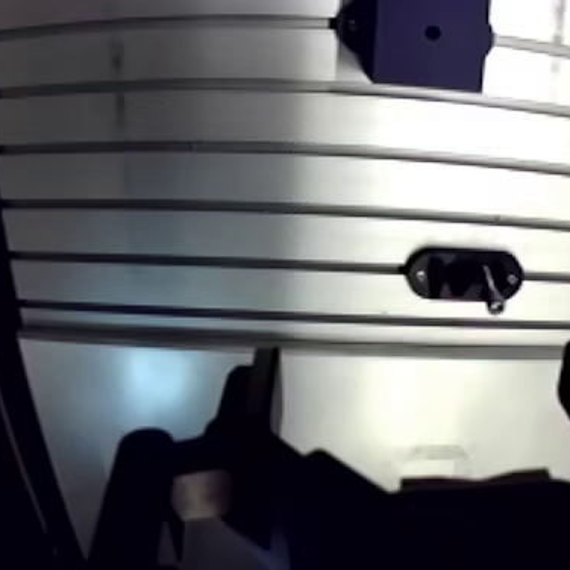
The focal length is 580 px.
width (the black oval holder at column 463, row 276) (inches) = 1.8
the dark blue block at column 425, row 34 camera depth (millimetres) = 344
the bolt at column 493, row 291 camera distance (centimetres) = 46.0
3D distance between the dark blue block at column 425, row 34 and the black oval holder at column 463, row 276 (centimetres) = 21.4
